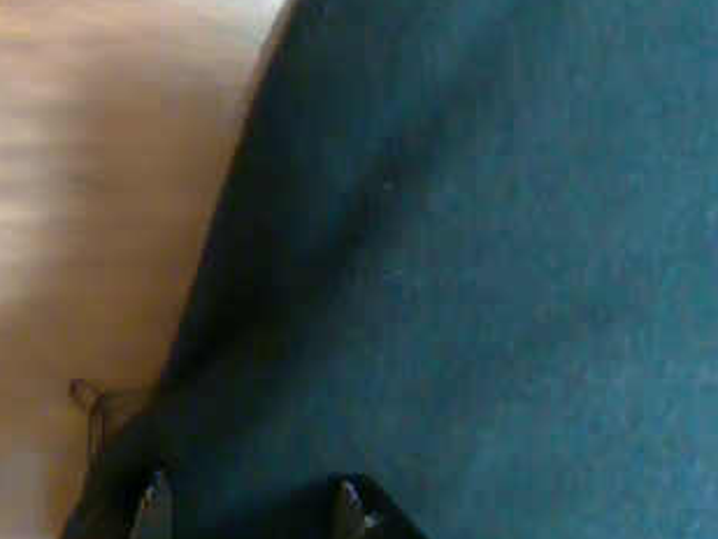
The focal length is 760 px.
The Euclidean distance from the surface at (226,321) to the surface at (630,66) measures 6.2 cm.
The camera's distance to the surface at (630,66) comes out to 10.2 cm.
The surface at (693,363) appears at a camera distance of 11.4 cm.
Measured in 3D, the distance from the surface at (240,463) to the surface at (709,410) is 6.7 cm.
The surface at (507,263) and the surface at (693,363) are 3.2 cm apart.
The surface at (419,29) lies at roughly 9.6 cm from the camera.
